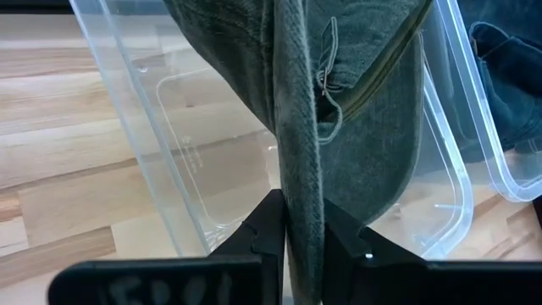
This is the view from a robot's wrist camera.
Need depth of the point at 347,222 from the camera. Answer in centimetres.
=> roughly 7.7 centimetres
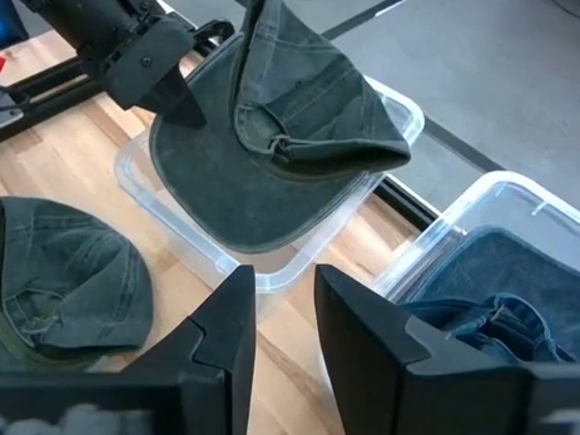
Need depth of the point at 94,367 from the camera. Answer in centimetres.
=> roughly 35.5 centimetres
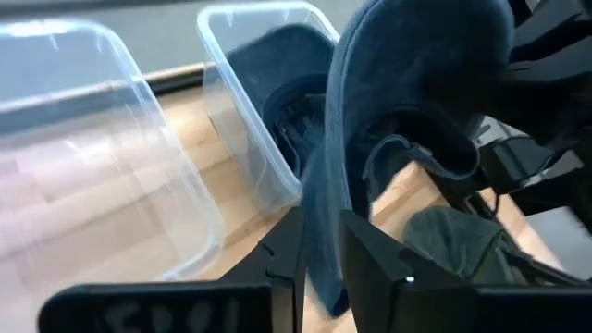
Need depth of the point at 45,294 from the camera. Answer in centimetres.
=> roughly 31.5 centimetres
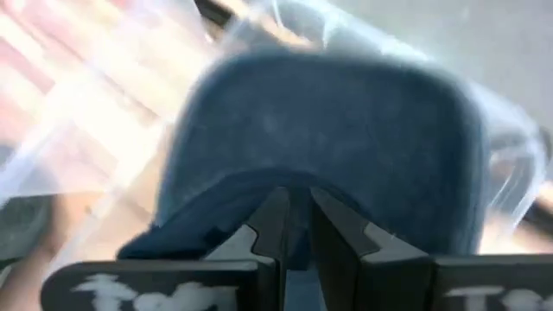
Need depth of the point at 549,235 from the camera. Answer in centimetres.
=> roughly 26.3 centimetres
